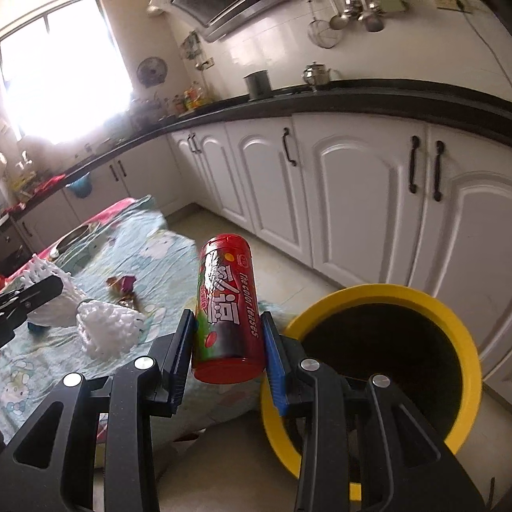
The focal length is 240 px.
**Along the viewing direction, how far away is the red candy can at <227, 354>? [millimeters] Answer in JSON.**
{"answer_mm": 94}

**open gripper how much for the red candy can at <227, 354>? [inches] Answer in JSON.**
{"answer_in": 1.2}

